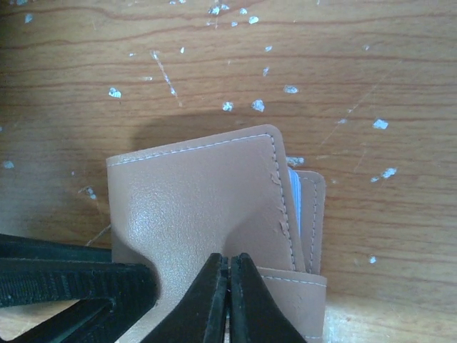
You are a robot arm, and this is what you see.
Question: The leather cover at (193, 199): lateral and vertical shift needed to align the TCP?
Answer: Move 14 mm left and 18 mm up.

